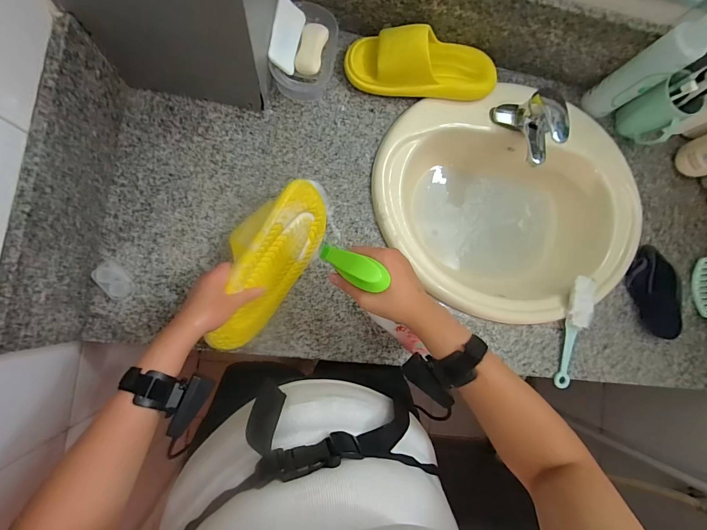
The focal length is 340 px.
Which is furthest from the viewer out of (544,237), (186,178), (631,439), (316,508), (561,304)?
(631,439)

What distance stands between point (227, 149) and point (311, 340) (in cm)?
35.1

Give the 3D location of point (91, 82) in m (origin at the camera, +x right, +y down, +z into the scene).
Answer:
(-0.362, -0.253, 0.475)

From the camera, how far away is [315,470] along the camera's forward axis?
32.3cm

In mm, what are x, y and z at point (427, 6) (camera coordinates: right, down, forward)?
(120, -421, 559)

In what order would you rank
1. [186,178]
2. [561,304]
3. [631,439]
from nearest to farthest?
[186,178] < [561,304] < [631,439]

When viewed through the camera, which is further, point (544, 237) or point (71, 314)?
point (544, 237)

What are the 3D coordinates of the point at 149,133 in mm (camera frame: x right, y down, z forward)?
(-335, -215, 565)

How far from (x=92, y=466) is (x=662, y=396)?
3.754 feet

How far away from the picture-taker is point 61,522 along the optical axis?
0.288m

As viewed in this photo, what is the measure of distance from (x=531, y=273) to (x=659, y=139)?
0.326m

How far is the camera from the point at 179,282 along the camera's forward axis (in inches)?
21.57

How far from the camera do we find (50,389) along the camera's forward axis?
491 mm

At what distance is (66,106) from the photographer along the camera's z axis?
17.10 inches

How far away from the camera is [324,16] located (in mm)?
579

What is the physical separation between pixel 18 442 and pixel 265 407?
358mm

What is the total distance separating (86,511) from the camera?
0.299 metres

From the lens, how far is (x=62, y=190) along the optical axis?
44.1 cm

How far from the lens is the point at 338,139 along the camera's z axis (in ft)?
2.019

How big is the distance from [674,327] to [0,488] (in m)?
1.061

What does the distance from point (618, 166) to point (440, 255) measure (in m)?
0.366

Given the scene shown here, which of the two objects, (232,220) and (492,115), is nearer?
(232,220)
